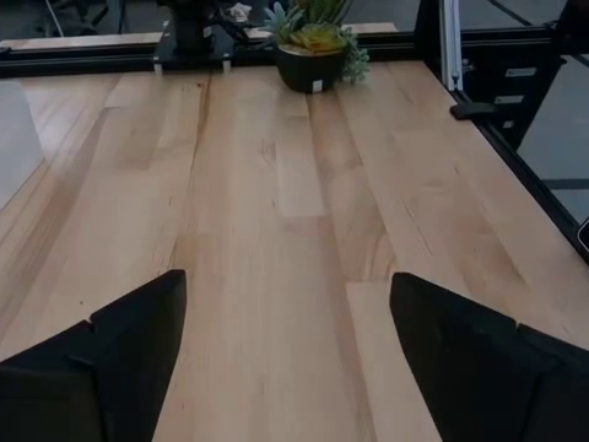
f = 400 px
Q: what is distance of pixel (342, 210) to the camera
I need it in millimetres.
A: ~390 millimetres
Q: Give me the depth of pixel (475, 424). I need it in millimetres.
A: ~75 millimetres
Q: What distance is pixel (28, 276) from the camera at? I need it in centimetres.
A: ~31.4 centimetres
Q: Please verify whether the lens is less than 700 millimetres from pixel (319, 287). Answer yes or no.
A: yes
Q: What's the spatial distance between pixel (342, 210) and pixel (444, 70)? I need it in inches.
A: ~13.9 inches
